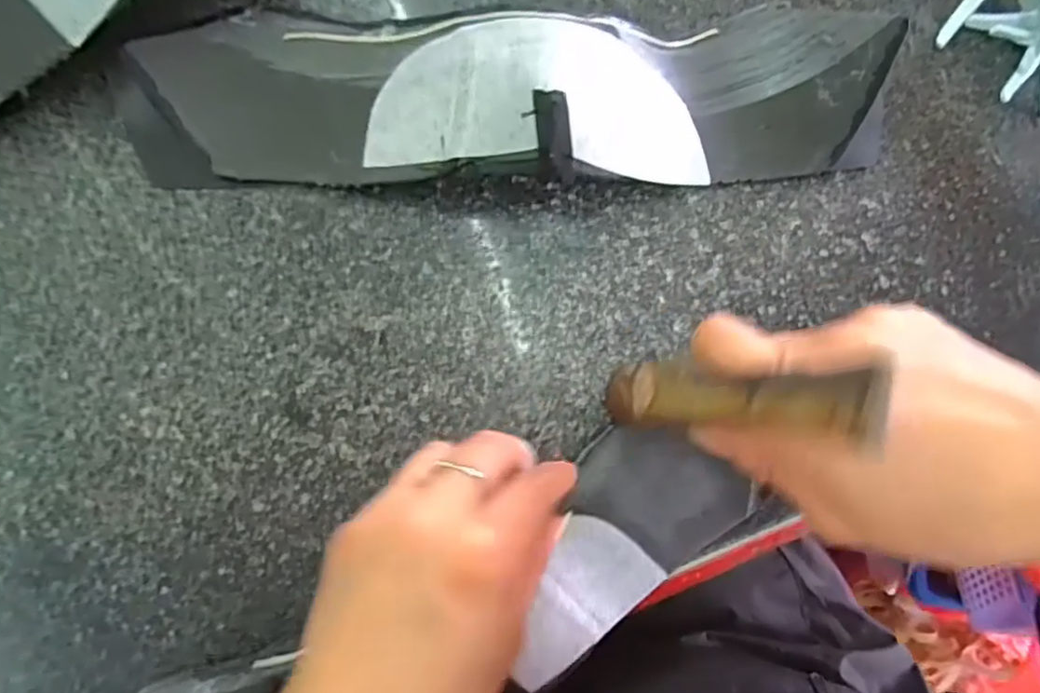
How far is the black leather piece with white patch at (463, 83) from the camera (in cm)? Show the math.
Endpoints: (117, 104), (880, 93)
True size: about 32.2 cm
Size in pixels = sqrt((880 - 117)^2 + (104 - 93)^2) = 763 px
Focal length: about 620 px
Distance = focal length * true size / size in pixels = 620 * 32.2 / 763 = 26.2 cm
